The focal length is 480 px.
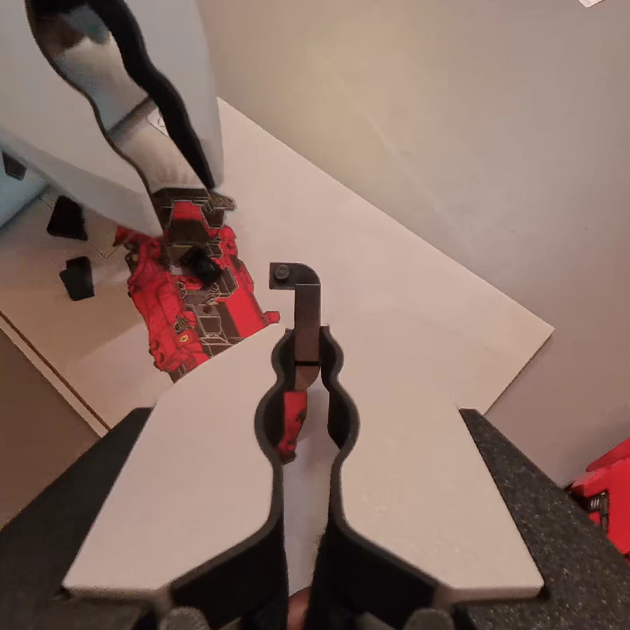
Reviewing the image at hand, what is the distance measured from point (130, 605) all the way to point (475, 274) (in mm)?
145

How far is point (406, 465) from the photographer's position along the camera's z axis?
8.0 cm

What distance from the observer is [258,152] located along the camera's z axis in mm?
200

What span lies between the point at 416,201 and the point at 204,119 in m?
0.08

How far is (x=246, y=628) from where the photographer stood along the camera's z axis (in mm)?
132

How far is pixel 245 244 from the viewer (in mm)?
184

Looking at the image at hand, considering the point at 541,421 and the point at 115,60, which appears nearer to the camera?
the point at 541,421

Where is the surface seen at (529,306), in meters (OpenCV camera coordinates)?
(0.072, -0.002, 0.162)

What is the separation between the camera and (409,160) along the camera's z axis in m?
0.19

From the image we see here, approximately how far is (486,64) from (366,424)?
0.573 ft

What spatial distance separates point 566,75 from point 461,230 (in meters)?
0.08

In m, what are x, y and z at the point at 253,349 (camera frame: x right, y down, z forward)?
(-0.014, 0.009, 0.112)

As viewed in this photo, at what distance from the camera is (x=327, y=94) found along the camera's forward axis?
0.679 ft

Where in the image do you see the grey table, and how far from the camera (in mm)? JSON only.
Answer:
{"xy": [424, 98], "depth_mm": 200}

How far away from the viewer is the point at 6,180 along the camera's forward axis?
0.608ft

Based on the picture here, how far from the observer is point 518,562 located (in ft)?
0.21

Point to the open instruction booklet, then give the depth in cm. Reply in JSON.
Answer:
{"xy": [393, 284], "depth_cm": 17.1}
